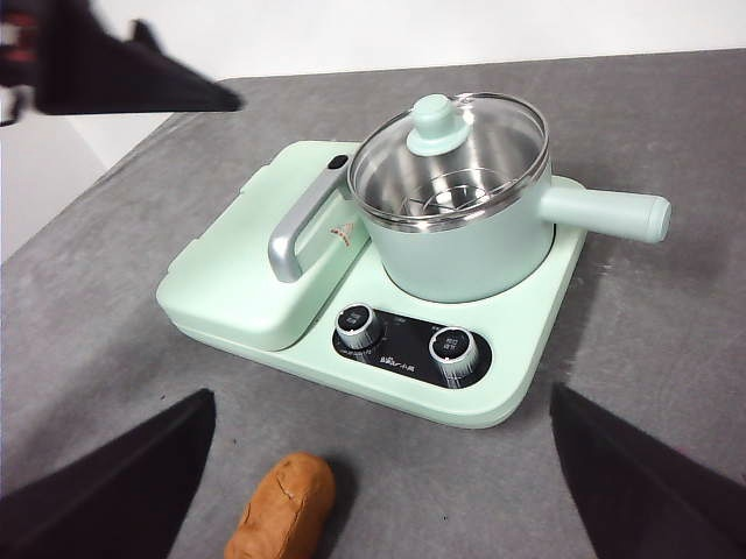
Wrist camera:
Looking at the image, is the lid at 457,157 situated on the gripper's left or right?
Right

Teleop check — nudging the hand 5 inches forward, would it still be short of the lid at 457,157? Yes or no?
Yes

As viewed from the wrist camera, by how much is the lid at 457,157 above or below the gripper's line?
0.5 inches up

